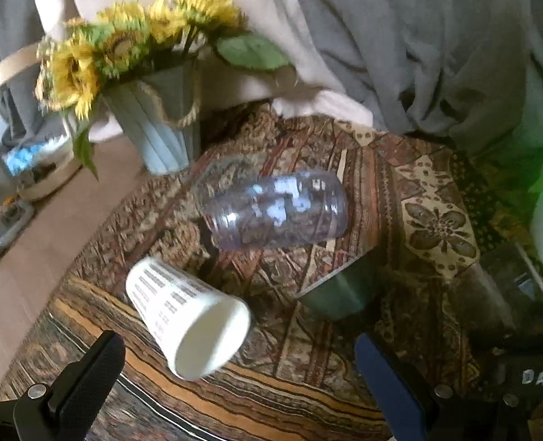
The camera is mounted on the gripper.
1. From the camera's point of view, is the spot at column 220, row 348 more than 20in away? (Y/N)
N
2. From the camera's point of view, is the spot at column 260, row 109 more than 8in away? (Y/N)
Y
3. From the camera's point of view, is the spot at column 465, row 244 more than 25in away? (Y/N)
N
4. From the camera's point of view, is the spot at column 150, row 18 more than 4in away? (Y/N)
Y
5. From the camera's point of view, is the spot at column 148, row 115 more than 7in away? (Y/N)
Y
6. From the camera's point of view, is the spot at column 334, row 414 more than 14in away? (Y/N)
N
